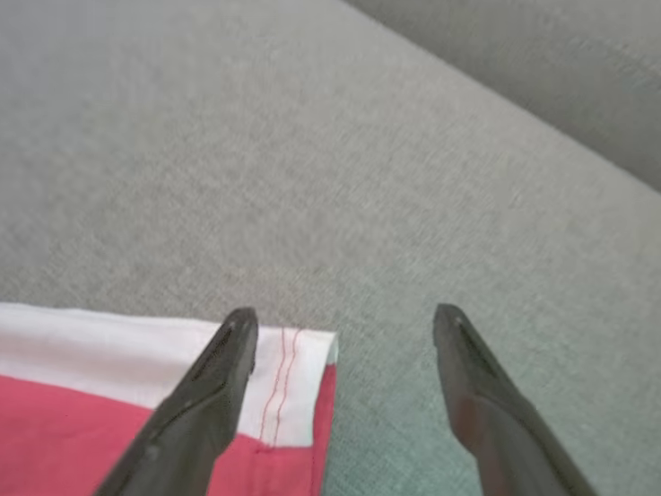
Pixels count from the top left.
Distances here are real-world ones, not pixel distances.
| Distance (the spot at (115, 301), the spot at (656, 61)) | 35 centimetres. |
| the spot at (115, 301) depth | 18 centimetres. |
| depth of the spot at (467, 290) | 18 centimetres. |
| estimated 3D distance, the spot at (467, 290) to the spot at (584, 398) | 6 centimetres. |
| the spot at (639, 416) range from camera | 16 centimetres. |
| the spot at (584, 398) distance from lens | 16 centimetres. |
